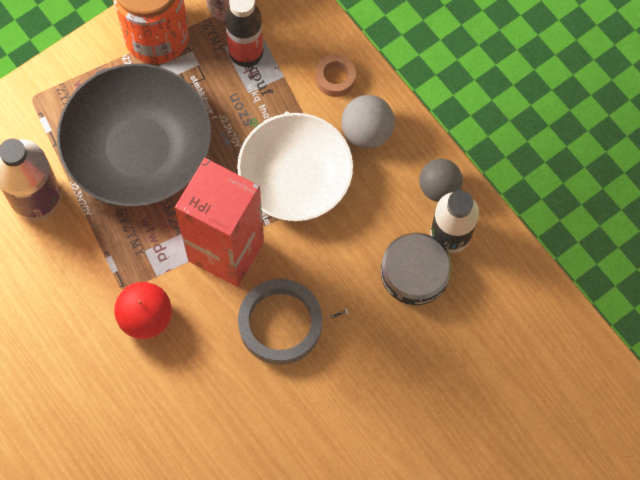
(1) Estimate depth: the roll of tape at x=337, y=63. I need it in centimetres. Number only.
Solution: 187
(2) Range to the bowl at x=297, y=165 in centimetres? Number only.
Solution: 183
(3) How wide should I open the fingers to get around the roll of tape at x=337, y=63 in centimetres? Number only.
Solution: 5
(4) Before the grasp: does the can at x=416, y=268 fit within a 4 cm grip aperture?
Solution: no
(5) Would a ruler show the ball at x=440, y=179 as wider than 2 cm?
Solution: yes
(6) Checking: how far is the can at x=416, y=268 from my camera right now in centimetres? Number only.
Solution: 176
